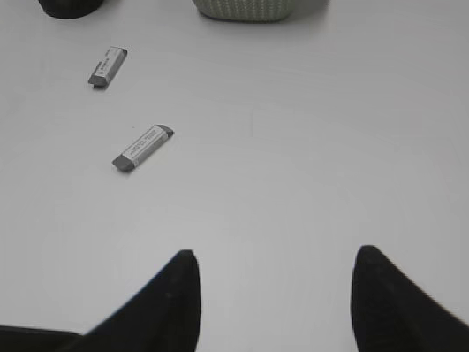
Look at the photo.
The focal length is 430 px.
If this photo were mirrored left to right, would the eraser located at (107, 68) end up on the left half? no
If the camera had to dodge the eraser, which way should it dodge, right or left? right
